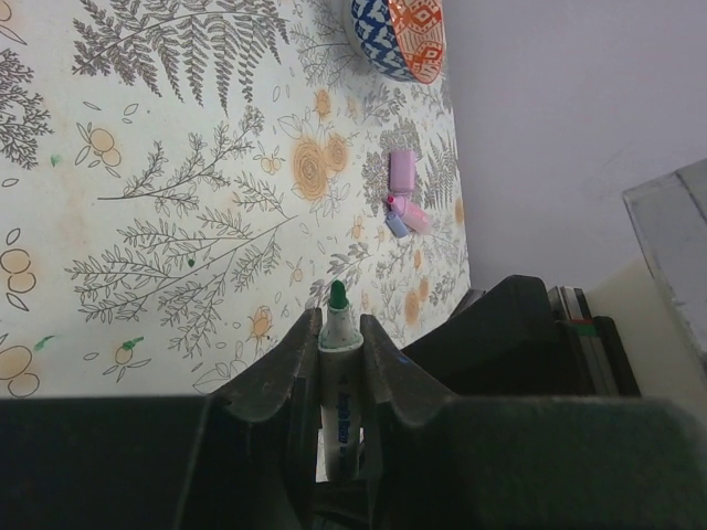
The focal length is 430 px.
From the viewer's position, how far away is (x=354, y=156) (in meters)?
0.37

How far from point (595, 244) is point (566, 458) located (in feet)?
2.24

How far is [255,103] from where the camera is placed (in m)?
0.26

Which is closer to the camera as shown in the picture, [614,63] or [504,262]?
[614,63]

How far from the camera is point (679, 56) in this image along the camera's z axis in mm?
509

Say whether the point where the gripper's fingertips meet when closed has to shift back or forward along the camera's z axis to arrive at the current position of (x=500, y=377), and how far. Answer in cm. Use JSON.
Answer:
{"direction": "back", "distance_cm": 2.2}

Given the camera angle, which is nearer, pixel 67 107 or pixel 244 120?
pixel 67 107

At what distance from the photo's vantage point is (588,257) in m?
0.63

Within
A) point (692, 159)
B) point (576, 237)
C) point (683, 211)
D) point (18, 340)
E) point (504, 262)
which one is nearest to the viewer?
point (683, 211)

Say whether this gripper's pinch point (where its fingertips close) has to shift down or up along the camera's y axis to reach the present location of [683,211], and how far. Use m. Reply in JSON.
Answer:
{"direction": "up", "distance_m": 0.028}

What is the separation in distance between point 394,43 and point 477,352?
263mm

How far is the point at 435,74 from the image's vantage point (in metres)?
0.38

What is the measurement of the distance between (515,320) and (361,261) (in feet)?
0.86

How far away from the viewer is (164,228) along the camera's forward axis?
0.686 feet

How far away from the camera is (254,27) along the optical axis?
26.3cm

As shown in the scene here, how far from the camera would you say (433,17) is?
0.39 metres

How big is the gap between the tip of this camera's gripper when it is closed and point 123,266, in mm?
107

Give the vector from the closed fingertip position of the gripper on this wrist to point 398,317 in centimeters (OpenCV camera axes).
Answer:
(5.6, 3.1, 29.4)

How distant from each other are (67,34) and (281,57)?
14.0 centimetres

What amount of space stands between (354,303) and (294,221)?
0.10 metres

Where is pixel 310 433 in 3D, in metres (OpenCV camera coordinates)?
(-0.007, 0.036, 0.094)

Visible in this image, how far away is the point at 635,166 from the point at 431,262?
308 mm

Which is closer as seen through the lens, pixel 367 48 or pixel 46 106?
pixel 46 106

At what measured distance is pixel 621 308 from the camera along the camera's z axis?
115mm

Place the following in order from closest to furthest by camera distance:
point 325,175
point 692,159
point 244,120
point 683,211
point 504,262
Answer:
1. point 683,211
2. point 244,120
3. point 325,175
4. point 692,159
5. point 504,262

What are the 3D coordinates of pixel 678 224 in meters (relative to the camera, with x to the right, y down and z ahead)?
(0.057, -0.008, 0.074)

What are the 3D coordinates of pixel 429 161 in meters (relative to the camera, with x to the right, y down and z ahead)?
(0.102, -0.129, 0.522)
